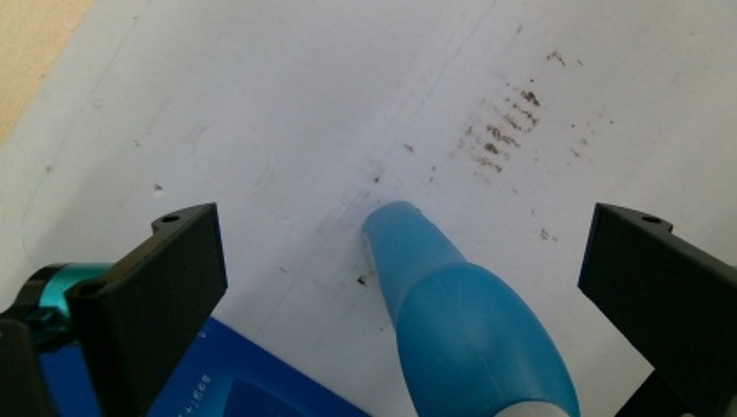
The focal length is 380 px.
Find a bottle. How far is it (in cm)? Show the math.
Pixel: (470, 320)
Opposite edges: (397, 336), (520, 299)
Apparent size = √((520 - 397)² + (336 - 299)²) = 128 px
Physical size ≈ 4.4 cm
Depth = focal length · physical size / apparent size = 380 · 4.4 / 128 = 13.1 cm
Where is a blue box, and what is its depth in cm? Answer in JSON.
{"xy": [252, 384], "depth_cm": 23.9}
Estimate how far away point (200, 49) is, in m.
0.246
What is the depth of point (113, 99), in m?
0.245
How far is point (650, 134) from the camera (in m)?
0.288
